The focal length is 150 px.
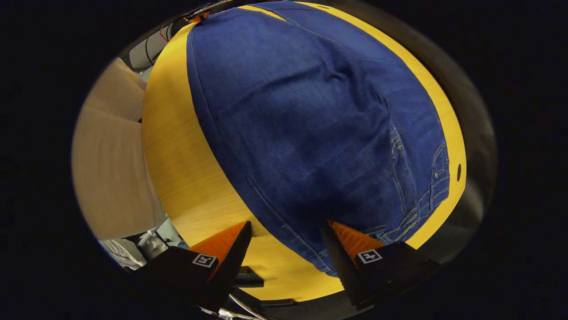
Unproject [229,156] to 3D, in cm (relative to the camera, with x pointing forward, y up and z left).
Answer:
(12.1, 0.7, 5.0)

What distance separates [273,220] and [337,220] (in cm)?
6.3

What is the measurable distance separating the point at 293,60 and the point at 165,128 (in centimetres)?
17.0

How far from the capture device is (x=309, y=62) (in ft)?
0.381

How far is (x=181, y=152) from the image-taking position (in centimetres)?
12.0

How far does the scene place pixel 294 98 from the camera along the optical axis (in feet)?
0.391

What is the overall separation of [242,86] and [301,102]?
6.2cm

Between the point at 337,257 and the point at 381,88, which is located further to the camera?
the point at 381,88

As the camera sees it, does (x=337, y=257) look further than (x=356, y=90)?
No

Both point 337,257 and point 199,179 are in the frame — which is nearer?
point 337,257

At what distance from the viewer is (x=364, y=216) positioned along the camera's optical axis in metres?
0.120

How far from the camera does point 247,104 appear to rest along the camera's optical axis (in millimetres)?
119

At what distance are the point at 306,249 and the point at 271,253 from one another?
0.040 meters

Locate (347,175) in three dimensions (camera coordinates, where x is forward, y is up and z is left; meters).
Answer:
(0.122, -0.013, -0.058)

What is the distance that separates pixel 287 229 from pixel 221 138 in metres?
0.115

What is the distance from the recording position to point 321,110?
0.393 ft

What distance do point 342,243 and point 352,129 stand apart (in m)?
0.113

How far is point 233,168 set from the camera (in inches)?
4.78

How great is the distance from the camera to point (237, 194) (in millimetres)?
123

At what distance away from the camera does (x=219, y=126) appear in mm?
119

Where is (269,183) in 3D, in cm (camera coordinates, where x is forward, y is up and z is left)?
(12.2, -2.0, 1.4)
